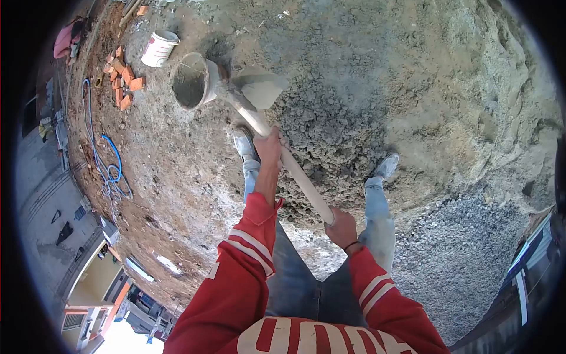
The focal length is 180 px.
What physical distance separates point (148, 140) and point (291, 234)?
140.1 centimetres

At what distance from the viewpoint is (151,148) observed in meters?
1.125

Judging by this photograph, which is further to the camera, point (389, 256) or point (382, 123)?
point (382, 123)

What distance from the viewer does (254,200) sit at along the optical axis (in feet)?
1.281

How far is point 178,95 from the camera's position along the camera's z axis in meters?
0.693

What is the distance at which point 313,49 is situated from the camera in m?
0.713

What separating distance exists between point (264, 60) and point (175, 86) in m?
0.462

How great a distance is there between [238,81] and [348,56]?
592 millimetres

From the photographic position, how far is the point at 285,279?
1.580ft

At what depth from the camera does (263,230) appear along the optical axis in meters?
0.367

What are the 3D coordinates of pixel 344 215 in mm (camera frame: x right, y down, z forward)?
(146, 104, 492)

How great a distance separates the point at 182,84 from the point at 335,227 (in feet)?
3.093

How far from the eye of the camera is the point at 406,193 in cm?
103.8

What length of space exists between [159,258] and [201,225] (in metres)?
3.179

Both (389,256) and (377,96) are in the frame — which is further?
(377,96)

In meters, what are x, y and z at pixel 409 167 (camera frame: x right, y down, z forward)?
(0.695, -0.068, 0.922)

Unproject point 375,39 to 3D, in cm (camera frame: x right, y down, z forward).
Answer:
(42.3, -71.5, 64.7)

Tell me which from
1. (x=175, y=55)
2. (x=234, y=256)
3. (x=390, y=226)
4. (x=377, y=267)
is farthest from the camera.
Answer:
(x=175, y=55)

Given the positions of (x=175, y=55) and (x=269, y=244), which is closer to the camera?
(x=269, y=244)

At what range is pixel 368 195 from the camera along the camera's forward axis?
805mm

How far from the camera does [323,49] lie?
713mm

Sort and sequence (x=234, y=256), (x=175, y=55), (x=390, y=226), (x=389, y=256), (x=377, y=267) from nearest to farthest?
(x=234, y=256) < (x=377, y=267) < (x=389, y=256) < (x=390, y=226) < (x=175, y=55)

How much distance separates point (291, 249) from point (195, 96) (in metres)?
0.870
